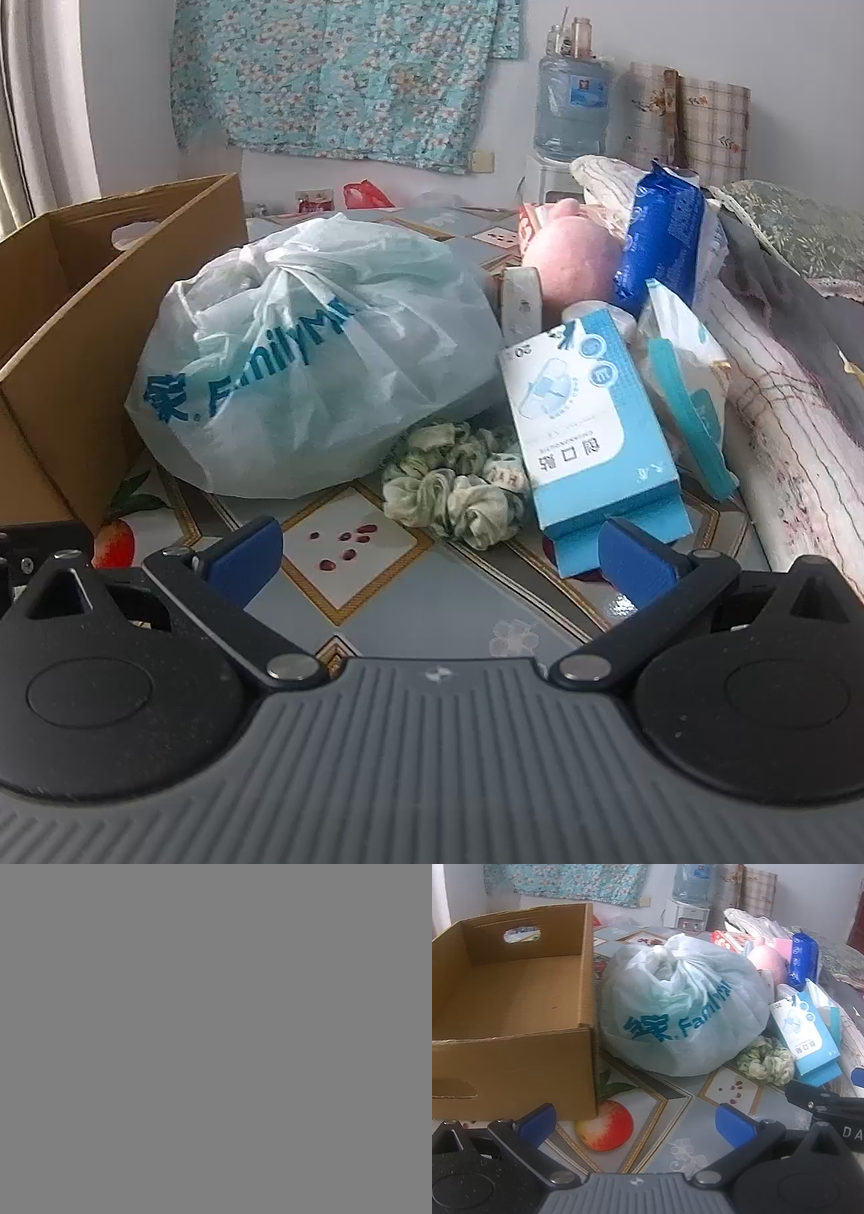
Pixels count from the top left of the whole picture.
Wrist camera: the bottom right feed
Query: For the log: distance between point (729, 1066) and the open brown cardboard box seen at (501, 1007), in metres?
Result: 0.342 metres.
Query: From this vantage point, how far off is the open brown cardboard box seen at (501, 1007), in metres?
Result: 0.336 metres.
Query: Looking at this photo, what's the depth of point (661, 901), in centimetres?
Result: 179.9 centimetres.
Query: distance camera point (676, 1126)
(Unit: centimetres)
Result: 24.1 centimetres.
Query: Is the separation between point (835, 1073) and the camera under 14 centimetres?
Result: No.
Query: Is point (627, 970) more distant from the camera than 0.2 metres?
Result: Yes.
